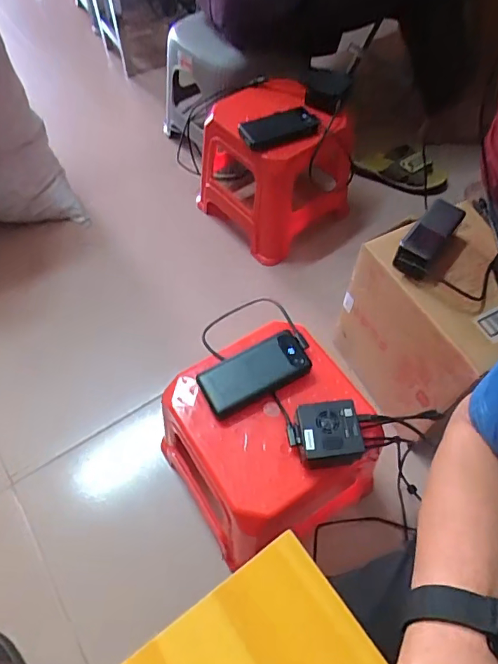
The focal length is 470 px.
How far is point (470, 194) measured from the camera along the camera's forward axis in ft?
3.83

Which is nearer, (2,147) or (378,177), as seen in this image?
(2,147)

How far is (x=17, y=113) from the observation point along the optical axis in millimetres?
951

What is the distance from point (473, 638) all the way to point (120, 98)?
1445 millimetres

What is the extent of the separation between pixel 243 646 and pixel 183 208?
1242 millimetres

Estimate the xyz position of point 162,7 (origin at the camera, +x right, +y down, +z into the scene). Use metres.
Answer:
(-0.239, -0.895, 1.294)

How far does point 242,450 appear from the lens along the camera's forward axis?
2.069 ft

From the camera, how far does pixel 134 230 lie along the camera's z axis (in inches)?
62.49

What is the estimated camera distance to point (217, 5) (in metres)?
0.93

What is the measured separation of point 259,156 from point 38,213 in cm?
51.8

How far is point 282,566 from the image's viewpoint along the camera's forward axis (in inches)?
13.93

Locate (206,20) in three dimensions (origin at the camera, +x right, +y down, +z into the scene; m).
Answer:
(-0.089, -0.653, 0.982)

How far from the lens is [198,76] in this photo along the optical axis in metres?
1.01

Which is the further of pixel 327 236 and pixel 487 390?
pixel 327 236

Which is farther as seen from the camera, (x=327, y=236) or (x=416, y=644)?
(x=327, y=236)

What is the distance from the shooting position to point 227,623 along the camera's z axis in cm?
32.7

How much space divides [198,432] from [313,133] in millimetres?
640

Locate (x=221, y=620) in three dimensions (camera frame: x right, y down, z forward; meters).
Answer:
(-0.019, 0.201, 0.328)

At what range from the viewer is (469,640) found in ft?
0.90

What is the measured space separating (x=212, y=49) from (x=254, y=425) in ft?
2.55

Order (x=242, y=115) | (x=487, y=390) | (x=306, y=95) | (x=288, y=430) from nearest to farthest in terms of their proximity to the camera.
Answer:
1. (x=487, y=390)
2. (x=288, y=430)
3. (x=306, y=95)
4. (x=242, y=115)

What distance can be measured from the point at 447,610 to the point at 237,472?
34.9cm

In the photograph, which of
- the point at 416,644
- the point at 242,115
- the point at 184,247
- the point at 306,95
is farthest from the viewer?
the point at 184,247
